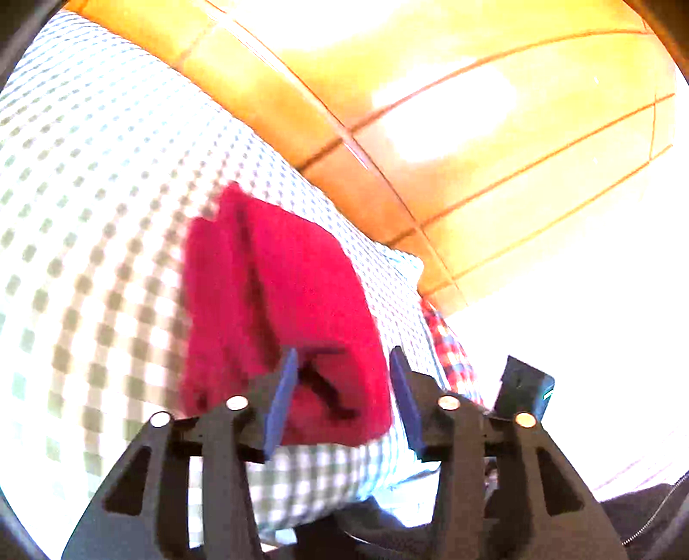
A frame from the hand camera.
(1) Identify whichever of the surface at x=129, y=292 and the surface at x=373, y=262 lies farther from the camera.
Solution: the surface at x=373, y=262
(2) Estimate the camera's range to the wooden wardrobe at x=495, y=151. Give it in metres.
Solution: 0.59 m
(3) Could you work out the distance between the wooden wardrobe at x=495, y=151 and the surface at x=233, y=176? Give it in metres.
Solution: 0.68 m
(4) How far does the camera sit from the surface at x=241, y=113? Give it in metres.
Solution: 0.44 m
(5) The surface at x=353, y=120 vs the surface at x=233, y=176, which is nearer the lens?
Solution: the surface at x=233, y=176
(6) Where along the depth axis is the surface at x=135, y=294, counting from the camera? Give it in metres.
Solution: 0.16 m
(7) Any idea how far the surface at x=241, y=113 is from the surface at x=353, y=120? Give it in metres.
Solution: 0.25 m
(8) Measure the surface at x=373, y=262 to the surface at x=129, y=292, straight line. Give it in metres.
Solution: 0.59 m
